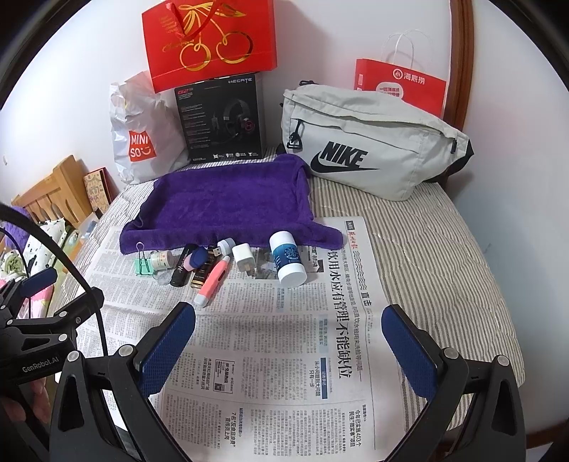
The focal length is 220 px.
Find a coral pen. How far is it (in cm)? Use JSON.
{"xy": [218, 272], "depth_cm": 29.5}
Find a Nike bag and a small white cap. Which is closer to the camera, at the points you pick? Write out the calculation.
Nike bag: pixel (370, 141), depth ≈ 36.1 cm
Small white cap: pixel (293, 276), depth ≈ 27.1 cm
Depths: 27.1 < 36.1
Closer: small white cap
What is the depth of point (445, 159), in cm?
34.7
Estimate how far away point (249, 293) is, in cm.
28.4
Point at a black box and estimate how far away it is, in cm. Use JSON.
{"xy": [222, 117], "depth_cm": 45.8}
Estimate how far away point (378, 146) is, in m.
0.356
